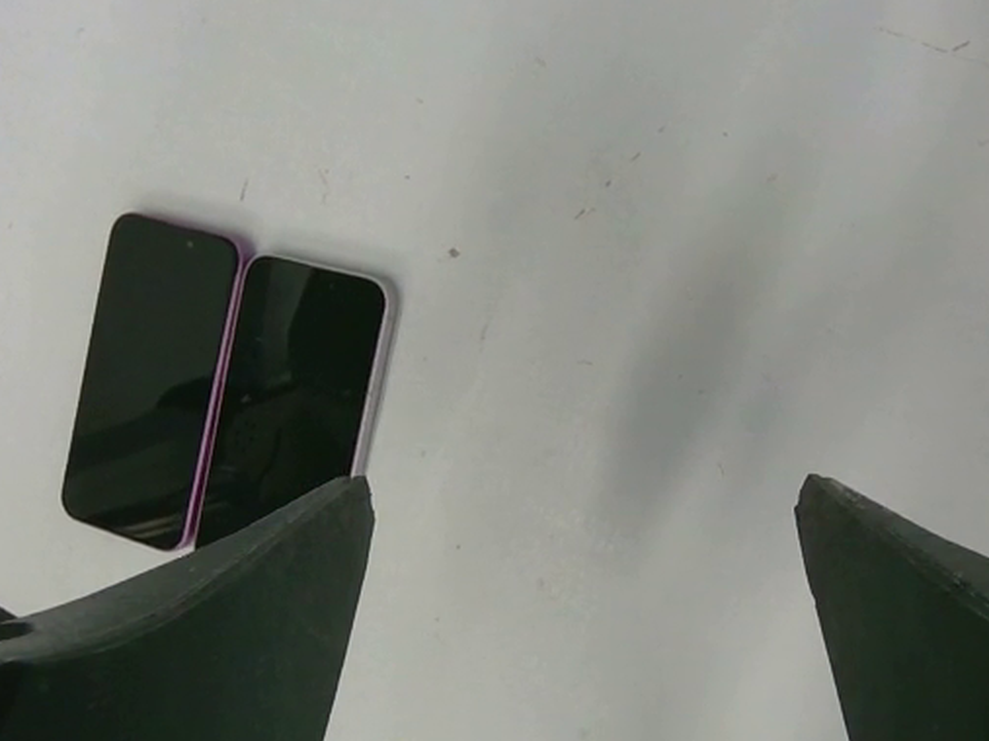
How long is the black phone @ column 170, row 275 in reality? [millimeters]

144 mm

Estimate how far from the lens the black phone @ column 170, row 275 is. [millimeters]

342 mm

